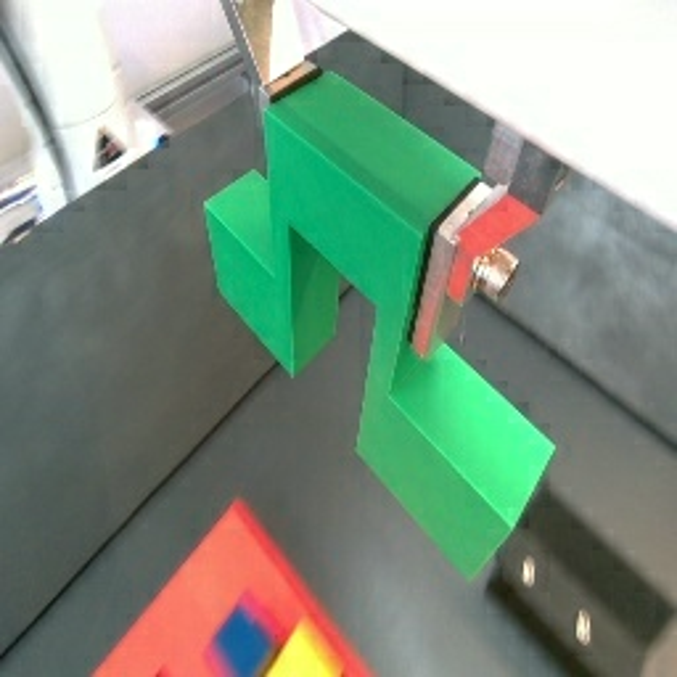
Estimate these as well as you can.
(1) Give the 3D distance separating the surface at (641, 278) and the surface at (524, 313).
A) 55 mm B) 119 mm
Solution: B
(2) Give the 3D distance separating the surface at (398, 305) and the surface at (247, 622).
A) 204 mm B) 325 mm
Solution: A
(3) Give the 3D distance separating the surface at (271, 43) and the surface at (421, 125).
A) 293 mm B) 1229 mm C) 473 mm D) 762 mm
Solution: C
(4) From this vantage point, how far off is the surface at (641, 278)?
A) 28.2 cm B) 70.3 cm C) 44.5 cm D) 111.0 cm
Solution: C
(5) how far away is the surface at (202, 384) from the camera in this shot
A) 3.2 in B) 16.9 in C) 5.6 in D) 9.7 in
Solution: B
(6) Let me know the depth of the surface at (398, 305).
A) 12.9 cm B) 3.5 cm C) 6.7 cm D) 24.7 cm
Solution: A
